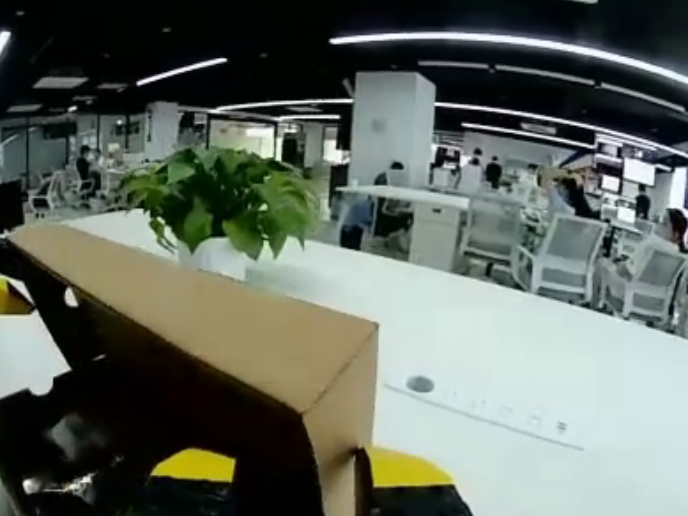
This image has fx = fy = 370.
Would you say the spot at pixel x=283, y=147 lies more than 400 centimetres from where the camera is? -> yep
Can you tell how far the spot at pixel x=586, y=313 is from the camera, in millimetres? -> 816 millimetres
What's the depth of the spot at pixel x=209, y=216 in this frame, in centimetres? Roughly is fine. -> 60 centimetres
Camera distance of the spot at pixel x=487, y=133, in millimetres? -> 5999 millimetres
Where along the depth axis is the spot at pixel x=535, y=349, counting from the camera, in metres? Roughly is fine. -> 0.62 metres
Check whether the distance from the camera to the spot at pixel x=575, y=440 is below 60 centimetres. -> yep
